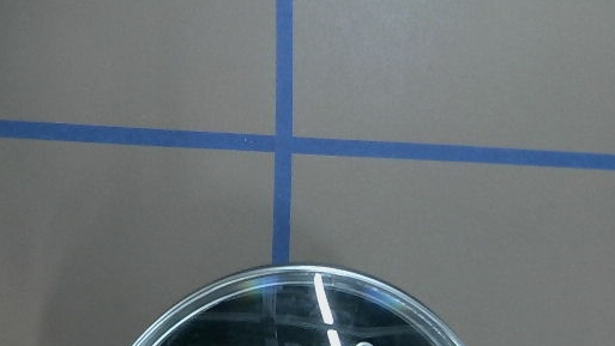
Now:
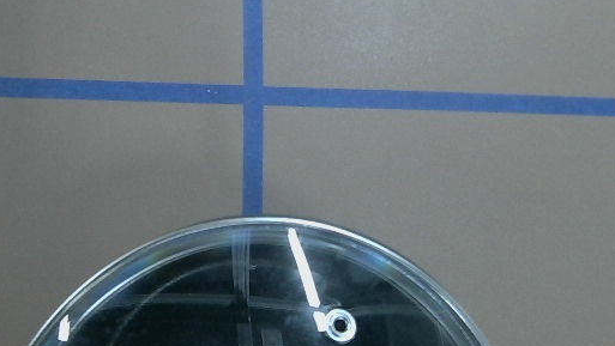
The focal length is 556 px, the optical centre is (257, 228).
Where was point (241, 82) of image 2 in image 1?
[273, 132]
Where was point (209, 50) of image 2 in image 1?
[246, 104]
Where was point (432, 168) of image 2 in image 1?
[436, 211]
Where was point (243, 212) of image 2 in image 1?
[274, 247]
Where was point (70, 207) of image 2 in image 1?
[124, 239]
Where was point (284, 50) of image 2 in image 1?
[311, 106]
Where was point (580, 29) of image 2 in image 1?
[567, 92]
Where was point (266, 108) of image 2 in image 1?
[294, 156]
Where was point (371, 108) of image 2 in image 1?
[384, 157]
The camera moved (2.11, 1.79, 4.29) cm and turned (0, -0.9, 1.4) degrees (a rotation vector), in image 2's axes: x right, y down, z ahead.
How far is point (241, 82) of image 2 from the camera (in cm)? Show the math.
In image 1: (273, 132)
Lens distortion: small
Corrected for the turn = (273, 132) rotated by (0, 0.9, -1.4) degrees = (279, 131)
Parallax in y = 131 − 82 = 49 px
Pixels from centre = 131 − 228 = -97 px
Depth = (focal length × move down − pixels from centre × move ahead) ÷ parallax = (556 × 1.79 − (-97) × 4.29) ÷ 49 = (995.24 − (-416.13)) ÷ 49 = 1411.37 ÷ 49 = 28.8 cm
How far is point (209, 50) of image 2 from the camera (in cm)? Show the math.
In image 1: (246, 104)
Lens distortion: small
Corrected for the turn = (246, 104) rotated by (0, 0.9, -1.4) degrees = (252, 104)
Parallax in y = 104 − 50 = 54 px
Pixels from centre = 104 − 228 = -124 px
Depth = (focal length × move down − pixels from centre × move ahead) ÷ parallax = (556 × 1.79 − (-124) × 4.29) ÷ 54 = (995.24 − (-531.96)) ÷ 54 = 1527.2 ÷ 54 = 28.3 cm
